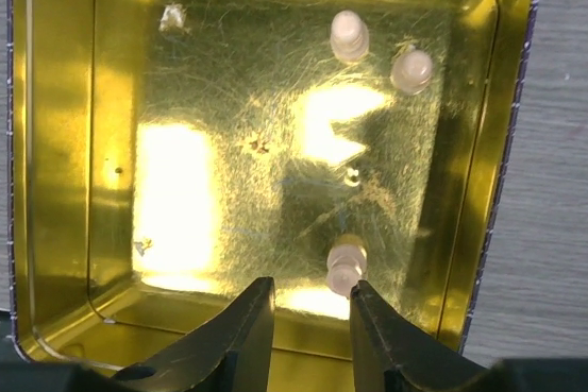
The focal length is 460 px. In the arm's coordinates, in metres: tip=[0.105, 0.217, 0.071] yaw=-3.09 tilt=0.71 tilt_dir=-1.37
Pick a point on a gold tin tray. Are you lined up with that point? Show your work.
Gold tin tray: at (219, 149)
Where the gripper would land if it went straight down: (328, 254)
Offset right in the picture ≈ -0.050 m
Offset up in the picture ≈ 0.047 m
Picture right, in the arm's axes = (cos(yaw), sin(yaw)) = (cos(-3.09), sin(-3.09)) = (-0.999, -0.052)
Picture up, in the arm's axes = (-sin(yaw), cos(yaw)) = (0.052, -0.999)
Move = offset right · picture right + offset up · picture up = -0.050 · (-0.999, -0.052) + 0.047 · (0.052, -0.999) = (0.052, -0.044) m
Target = tip + move = (0.105, 0.217) + (0.052, -0.044) = (0.157, 0.173) m
Distance to move = √(0.052² + (-0.044)²) = 0.068 m
Lined up (within 0.02 m)? 0.068 ≥ 0.02, so no
